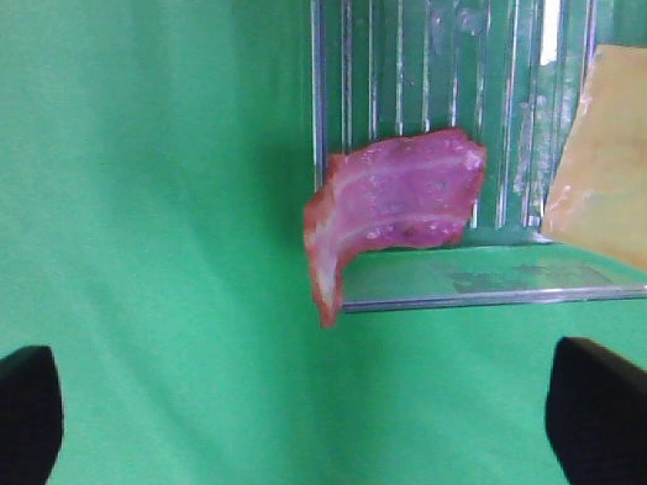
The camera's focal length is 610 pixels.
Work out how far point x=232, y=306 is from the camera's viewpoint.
about 10.2 in
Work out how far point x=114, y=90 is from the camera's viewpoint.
about 9.1 in
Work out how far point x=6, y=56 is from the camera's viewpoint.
about 8.8 in
